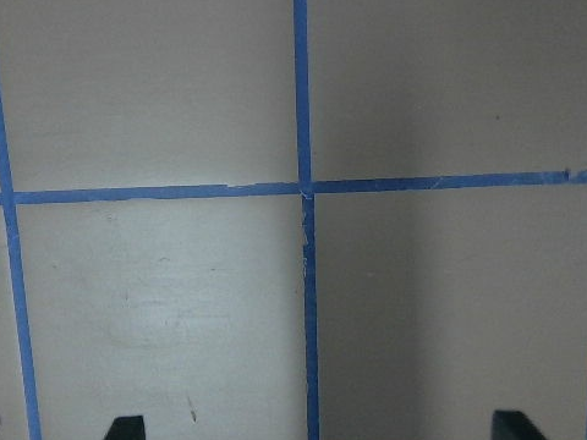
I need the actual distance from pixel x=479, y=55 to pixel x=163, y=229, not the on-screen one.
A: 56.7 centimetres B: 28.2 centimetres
B

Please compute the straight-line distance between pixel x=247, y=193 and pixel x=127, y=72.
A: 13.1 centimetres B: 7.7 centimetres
A

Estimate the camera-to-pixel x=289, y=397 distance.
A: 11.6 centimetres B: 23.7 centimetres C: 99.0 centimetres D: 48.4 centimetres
D

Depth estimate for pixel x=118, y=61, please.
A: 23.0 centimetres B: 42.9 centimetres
B

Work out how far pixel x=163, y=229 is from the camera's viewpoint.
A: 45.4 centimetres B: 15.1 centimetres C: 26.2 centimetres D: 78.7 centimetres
A

